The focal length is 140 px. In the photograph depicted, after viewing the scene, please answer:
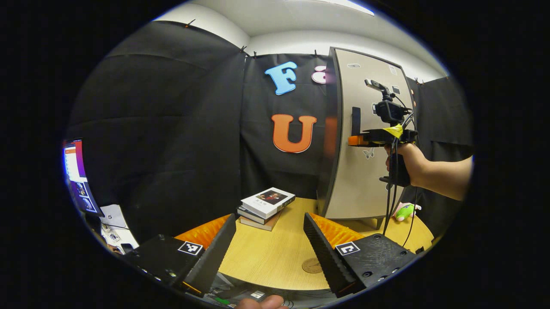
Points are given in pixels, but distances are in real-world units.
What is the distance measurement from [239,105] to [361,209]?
966mm

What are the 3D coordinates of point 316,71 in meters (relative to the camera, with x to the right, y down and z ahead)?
(0.333, -0.739, 0.831)

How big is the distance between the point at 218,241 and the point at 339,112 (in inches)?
19.34

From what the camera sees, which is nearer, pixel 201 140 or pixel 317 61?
pixel 201 140

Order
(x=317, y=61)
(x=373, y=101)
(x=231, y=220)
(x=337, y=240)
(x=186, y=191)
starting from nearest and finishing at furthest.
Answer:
1. (x=337, y=240)
2. (x=231, y=220)
3. (x=373, y=101)
4. (x=186, y=191)
5. (x=317, y=61)

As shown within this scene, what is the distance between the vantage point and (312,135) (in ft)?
2.971

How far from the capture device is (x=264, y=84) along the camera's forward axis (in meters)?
0.918

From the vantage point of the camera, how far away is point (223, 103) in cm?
74.4

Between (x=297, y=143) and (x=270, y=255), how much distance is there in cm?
77.2

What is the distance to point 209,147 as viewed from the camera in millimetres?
716

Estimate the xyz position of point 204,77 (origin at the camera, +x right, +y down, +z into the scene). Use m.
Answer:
(-0.387, -0.502, 0.576)

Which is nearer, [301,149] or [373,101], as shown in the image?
[373,101]

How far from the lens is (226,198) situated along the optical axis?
0.857 meters

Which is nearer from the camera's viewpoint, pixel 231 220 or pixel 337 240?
pixel 337 240

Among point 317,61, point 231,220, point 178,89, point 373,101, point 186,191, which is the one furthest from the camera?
point 317,61

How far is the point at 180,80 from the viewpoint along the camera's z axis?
46.4 centimetres

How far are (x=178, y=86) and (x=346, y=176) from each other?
0.864 metres

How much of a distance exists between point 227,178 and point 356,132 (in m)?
0.786

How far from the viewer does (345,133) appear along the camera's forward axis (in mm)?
411

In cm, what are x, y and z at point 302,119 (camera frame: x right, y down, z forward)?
(20.1, -28.4, 90.6)

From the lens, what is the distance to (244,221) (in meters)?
0.565

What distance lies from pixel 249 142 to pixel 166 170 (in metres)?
0.601

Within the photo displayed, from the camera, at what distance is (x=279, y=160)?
97.2 centimetres
